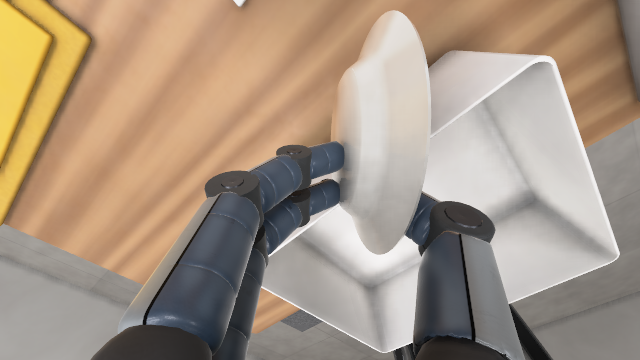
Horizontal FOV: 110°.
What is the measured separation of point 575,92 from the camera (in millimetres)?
253

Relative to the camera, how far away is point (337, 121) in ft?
0.431

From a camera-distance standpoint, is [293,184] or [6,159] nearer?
[293,184]

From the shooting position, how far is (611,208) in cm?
137.7

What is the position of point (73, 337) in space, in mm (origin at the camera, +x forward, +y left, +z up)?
(1486, 1619, -1035)

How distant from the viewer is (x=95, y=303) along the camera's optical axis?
1657mm

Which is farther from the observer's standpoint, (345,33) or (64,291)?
(64,291)

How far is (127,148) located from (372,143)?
1.041 feet

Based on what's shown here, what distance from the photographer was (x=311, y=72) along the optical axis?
0.236 m

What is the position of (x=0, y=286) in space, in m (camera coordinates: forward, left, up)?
(1.393, 1.968, -0.656)

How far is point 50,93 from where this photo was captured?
0.767ft

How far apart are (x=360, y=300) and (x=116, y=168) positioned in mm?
400

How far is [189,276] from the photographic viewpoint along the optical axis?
0.148ft

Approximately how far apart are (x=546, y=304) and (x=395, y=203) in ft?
9.293

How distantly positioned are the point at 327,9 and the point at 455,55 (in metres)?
0.125

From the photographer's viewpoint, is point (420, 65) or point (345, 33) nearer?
point (420, 65)

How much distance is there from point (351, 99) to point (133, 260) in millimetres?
462

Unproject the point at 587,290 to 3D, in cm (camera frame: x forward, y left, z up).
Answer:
(182.3, -215.5, -89.0)

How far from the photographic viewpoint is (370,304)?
390mm

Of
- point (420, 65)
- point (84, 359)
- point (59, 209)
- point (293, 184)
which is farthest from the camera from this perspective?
point (84, 359)

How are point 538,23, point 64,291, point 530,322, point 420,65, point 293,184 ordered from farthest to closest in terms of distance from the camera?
point 530,322
point 64,291
point 538,23
point 293,184
point 420,65

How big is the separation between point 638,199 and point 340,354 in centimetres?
256.2

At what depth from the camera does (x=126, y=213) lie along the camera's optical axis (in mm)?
327
